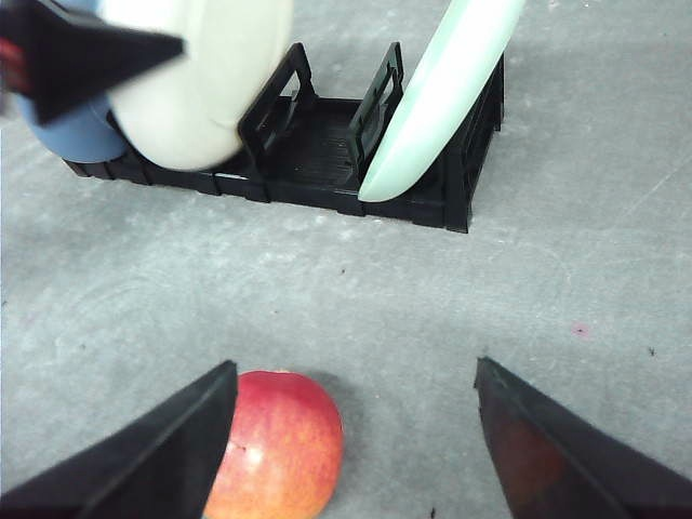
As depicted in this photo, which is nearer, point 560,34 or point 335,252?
point 335,252

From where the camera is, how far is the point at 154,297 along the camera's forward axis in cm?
37.8

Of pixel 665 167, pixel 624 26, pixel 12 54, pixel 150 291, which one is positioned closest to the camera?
pixel 12 54

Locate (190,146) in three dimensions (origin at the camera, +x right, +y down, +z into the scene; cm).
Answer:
(-11.3, -7.6, 33.6)

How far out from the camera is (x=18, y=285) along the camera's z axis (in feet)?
1.38

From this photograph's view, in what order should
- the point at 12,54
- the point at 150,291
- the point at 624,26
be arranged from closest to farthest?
the point at 12,54
the point at 150,291
the point at 624,26

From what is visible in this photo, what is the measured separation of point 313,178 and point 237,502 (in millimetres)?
257

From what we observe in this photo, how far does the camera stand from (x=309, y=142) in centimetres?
43.3

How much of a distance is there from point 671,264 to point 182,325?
1.070ft

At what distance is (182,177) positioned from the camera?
1.414 feet

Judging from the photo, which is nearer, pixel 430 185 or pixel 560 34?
pixel 430 185

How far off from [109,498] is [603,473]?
73mm

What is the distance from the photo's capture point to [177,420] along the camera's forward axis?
0.09 m

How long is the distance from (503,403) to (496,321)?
0.676ft

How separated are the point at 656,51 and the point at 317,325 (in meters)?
0.36

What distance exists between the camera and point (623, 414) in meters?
0.26

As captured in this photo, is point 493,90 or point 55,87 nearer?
point 55,87

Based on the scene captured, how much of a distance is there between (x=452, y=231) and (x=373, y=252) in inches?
2.30

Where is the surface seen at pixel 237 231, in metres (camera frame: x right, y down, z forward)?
(-0.096, -0.021, 0.398)

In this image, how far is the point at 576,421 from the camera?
0.09 m

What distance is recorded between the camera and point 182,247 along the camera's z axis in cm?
40.2

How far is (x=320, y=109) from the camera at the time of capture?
0.45m

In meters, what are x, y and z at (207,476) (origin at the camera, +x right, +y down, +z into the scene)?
(-0.032, 0.047, 0.105)
